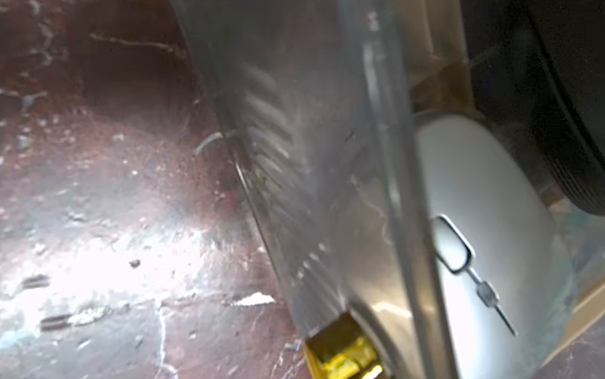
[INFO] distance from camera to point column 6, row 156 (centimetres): 10
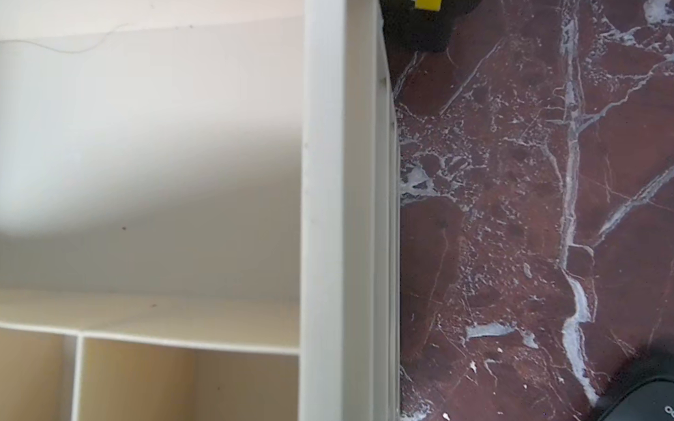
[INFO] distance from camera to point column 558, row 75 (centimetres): 35
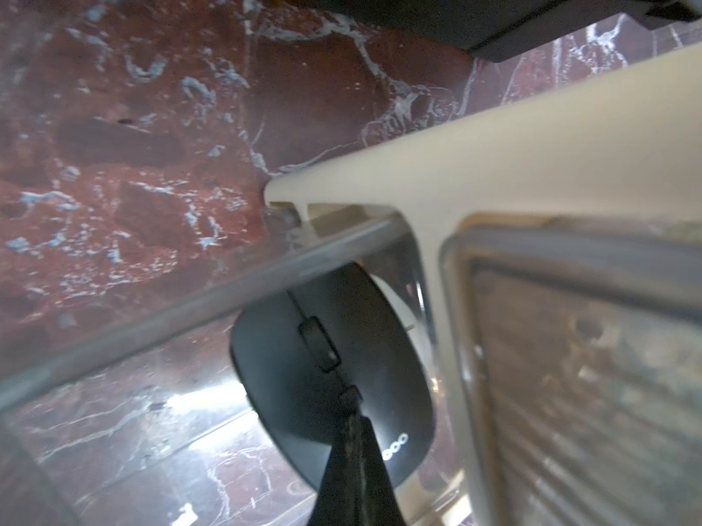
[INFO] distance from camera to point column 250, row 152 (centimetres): 18
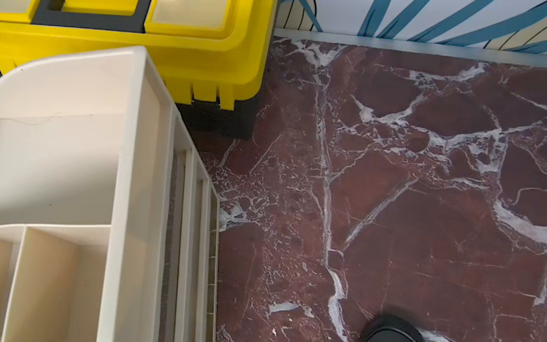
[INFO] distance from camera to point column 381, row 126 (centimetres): 48
